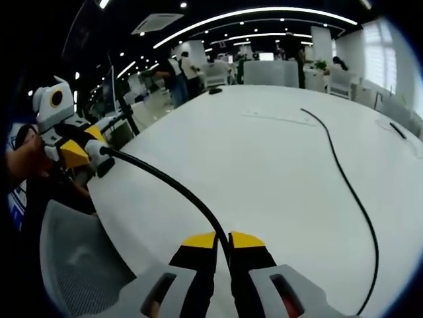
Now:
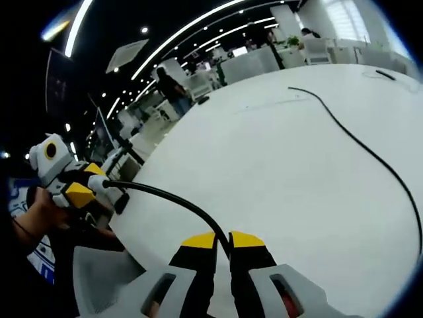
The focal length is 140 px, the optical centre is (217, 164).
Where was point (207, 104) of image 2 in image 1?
[217, 96]
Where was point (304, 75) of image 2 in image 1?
[320, 101]
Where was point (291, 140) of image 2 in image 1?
[287, 159]
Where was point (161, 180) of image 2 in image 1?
[151, 156]
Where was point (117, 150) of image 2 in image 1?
[117, 113]
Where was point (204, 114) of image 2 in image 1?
[212, 105]
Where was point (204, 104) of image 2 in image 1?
[215, 95]
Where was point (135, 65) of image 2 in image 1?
[161, 35]
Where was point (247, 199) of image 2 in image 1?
[229, 201]
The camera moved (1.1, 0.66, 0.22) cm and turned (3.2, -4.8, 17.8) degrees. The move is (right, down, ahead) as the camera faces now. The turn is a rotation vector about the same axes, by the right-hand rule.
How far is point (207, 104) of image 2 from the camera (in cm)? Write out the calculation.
In image 1: (217, 96)
Lens distortion: too large to triangulate
Depth: about 84.7 cm
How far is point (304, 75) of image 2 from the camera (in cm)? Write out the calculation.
In image 1: (320, 101)
Lens distortion: too large to triangulate
Depth: about 52.1 cm
